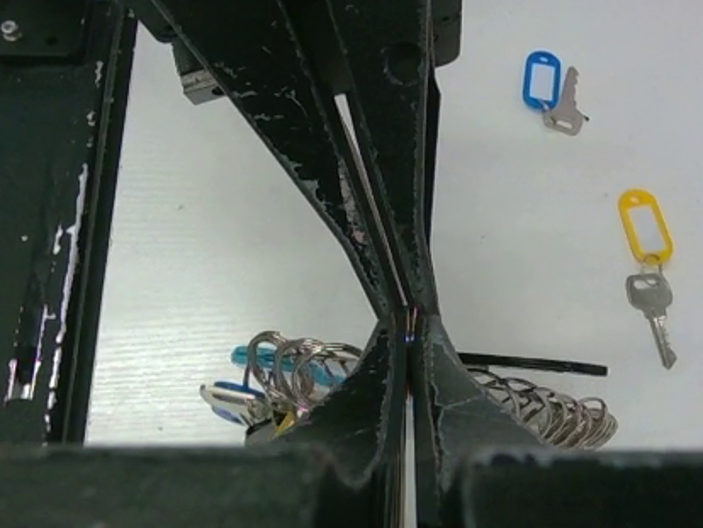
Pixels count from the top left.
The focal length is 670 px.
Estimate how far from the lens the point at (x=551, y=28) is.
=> 41.9 cm.
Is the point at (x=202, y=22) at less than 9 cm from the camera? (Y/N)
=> N.
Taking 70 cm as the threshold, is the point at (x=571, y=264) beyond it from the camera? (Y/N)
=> N.
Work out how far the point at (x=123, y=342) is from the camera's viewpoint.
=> 32.0 cm.
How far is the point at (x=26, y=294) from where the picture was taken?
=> 32.6 cm.
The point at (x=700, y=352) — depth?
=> 33.0 cm.
